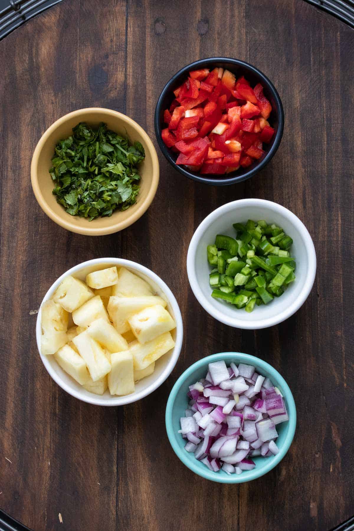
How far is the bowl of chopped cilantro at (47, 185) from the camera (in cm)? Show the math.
Edges: (30, 172), (159, 172)
Actual size ≈ 10.6 cm
Apparent size = 159 − 30 = 129 px
Focal length ≈ 950 px
Distance from the camera = focal length × actual size / apparent size = 950 × 10.6 / 129 = 78.1 cm
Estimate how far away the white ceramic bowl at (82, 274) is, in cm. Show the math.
Edges: (108, 257), (108, 406)
Actual size ≈ 11.8 cm
Apparent size = 406 − 257 = 149 px
Distance from the camera = focal length × actual size / apparent size = 950 × 11.8 / 149 = 75.2 cm
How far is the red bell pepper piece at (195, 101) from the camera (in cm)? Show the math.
Edges: (181, 105), (207, 92)
Actual size ≈ 2.3 cm
Apparent size = √((207 − 181)² + (105 − 92)²) = 29 px
Distance from the camera = focal length × actual size / apparent size = 950 × 2.3 / 29 = 75.3 cm
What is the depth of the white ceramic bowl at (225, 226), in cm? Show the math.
Edges: (251, 198), (251, 329)
Actual size ≈ 10.3 cm
Apparent size = 329 − 198 = 131 px
Distance from the camera = focal length × actual size / apparent size = 950 × 10.3 / 131 = 74.7 cm
